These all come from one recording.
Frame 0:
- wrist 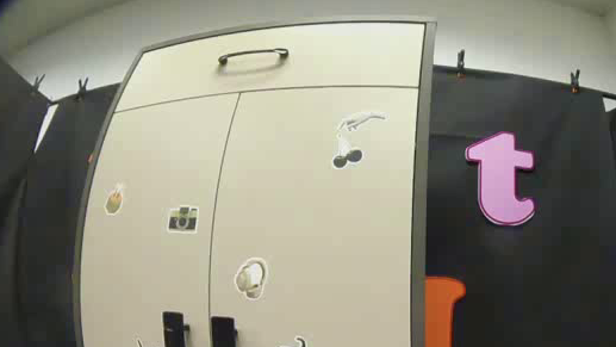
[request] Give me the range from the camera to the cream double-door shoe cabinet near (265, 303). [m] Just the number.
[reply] 0.477
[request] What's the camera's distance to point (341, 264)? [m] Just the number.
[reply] 0.473
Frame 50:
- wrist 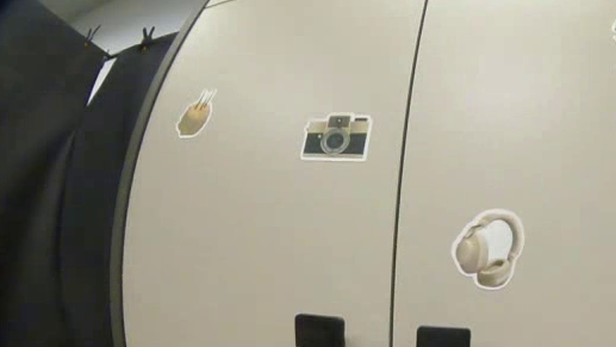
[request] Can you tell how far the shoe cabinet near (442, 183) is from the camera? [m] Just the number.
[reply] 0.261
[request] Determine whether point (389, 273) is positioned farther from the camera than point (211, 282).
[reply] nope
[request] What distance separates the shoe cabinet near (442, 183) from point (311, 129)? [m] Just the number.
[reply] 0.118
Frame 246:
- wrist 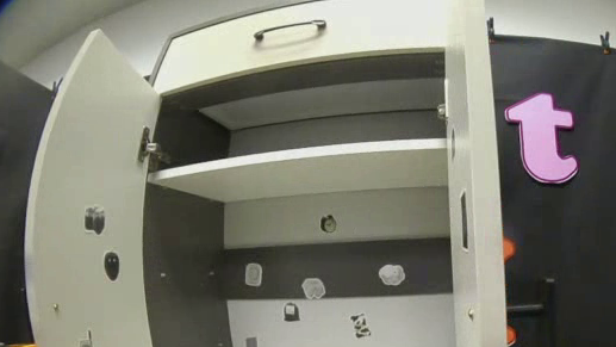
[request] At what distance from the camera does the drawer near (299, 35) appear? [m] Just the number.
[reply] 0.661
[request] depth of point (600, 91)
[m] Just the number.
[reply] 1.164
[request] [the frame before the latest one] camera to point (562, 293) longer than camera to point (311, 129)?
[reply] nope
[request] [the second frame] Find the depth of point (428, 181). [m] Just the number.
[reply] 0.265
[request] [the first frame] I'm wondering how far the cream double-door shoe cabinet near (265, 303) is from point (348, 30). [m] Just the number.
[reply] 0.505
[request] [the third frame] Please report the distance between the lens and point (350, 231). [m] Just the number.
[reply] 0.857
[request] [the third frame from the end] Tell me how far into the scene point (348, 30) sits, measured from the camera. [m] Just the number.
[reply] 0.635
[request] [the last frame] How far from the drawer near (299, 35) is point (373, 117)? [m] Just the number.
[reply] 0.347
